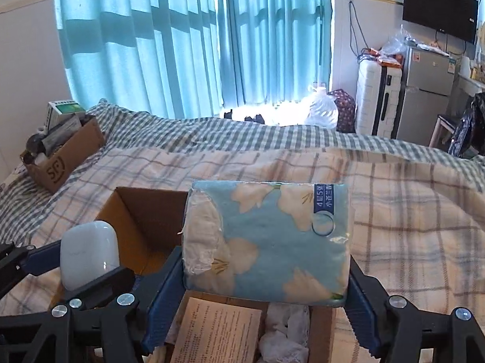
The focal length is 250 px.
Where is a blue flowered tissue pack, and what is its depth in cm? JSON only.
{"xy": [256, 242], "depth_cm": 9.7}
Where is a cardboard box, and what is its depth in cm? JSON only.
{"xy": [147, 218], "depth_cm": 25.3}
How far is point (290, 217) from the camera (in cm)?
9.7
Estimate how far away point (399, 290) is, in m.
0.232
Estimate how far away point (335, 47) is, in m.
1.762
